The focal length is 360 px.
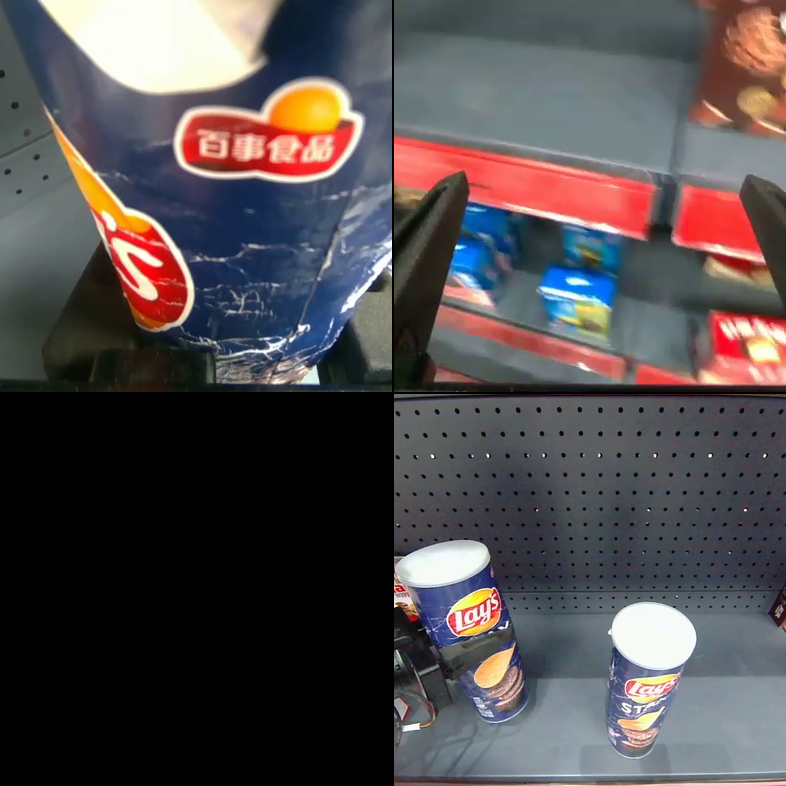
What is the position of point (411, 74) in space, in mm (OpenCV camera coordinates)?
(-163, -111, 320)

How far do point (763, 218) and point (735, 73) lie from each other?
14.8 cm

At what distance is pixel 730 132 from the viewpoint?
0.851 feet

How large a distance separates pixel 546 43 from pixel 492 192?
16.8 cm

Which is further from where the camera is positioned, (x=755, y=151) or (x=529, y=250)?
(x=529, y=250)

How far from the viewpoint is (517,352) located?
61.9 cm

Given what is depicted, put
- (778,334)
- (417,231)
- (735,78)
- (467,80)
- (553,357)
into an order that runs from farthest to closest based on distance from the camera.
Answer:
(553,357), (778,334), (467,80), (735,78), (417,231)

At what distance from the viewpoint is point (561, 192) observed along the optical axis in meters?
0.26

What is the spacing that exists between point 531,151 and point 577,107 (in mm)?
58

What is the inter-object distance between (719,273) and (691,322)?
10.4 cm

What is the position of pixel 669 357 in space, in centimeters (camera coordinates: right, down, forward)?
(12.7, 25.8, 56.7)

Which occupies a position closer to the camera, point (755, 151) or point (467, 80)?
point (755, 151)

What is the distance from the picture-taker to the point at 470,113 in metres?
0.28

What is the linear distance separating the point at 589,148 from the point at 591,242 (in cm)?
34.8

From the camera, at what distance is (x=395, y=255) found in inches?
3.34

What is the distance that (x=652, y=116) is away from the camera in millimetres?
273

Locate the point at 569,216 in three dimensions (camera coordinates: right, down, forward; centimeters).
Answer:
(-1.5, 1.5, 26.5)

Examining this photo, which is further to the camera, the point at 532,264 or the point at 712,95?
the point at 532,264

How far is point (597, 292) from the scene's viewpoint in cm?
49.7

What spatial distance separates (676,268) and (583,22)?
0.46m

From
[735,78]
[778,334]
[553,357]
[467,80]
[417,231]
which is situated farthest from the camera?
[553,357]

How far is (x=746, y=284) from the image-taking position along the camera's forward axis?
630 millimetres

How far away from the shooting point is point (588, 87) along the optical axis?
0.977 ft
